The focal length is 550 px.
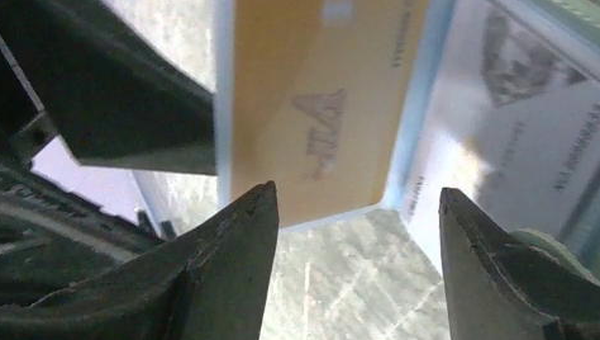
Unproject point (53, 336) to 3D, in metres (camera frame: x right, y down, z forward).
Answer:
(-0.021, 0.015, 0.053)

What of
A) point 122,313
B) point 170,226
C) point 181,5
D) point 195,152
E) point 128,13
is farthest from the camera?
point 170,226

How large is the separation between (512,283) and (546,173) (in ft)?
0.173

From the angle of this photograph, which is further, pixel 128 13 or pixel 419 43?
pixel 128 13

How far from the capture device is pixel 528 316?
0.202 ft

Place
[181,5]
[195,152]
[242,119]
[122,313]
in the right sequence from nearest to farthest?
[122,313] → [242,119] → [195,152] → [181,5]

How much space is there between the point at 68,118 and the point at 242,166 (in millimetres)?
64

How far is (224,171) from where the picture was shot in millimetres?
155

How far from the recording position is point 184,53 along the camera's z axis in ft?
1.439

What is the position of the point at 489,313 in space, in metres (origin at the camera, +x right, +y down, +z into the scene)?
(0.028, 0.021, 0.081)

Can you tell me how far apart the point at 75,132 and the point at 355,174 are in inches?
3.55

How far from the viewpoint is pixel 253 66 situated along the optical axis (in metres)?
0.134

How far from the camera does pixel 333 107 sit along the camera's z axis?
152 millimetres

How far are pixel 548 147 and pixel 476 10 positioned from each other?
39 mm

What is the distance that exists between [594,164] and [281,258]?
25.0 cm

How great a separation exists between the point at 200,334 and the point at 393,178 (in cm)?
10.4

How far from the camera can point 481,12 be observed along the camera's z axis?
5.12 inches

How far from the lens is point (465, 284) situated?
103 mm

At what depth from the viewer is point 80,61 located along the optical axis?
0.537ft

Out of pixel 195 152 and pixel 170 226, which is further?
pixel 170 226

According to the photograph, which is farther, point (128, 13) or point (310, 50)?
point (128, 13)

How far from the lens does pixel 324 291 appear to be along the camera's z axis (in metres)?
0.294

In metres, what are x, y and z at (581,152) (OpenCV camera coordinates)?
(0.061, -0.003, 0.112)
